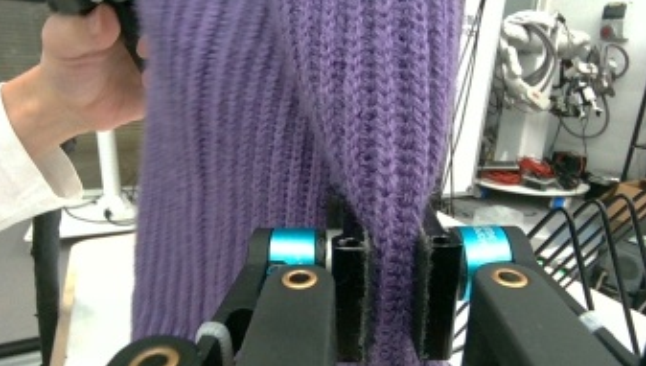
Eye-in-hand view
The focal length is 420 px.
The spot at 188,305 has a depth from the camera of 0.13 metres.
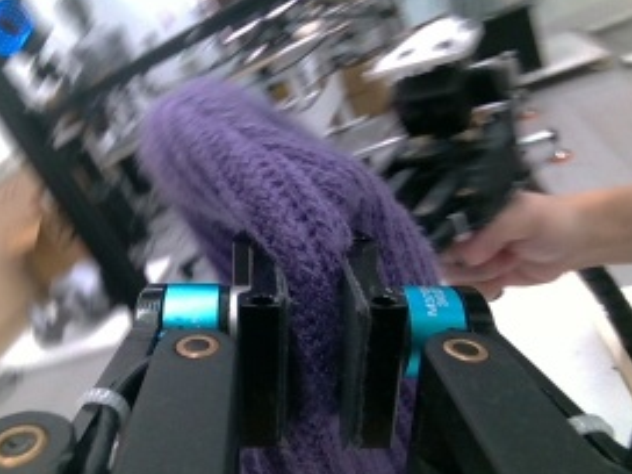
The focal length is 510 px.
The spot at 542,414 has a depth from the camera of 0.06 metres.
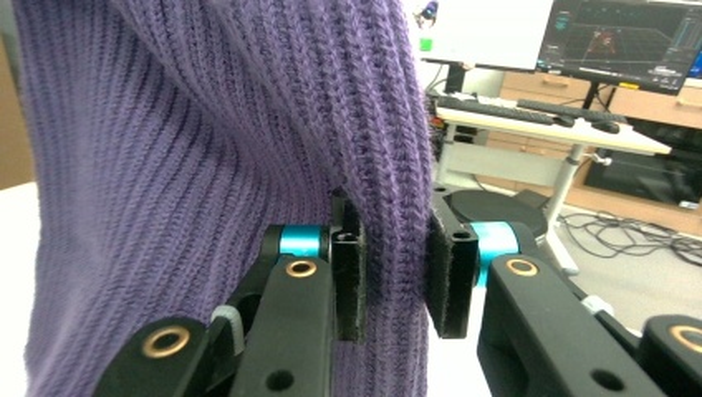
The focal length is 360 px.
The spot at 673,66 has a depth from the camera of 1.37 metres.
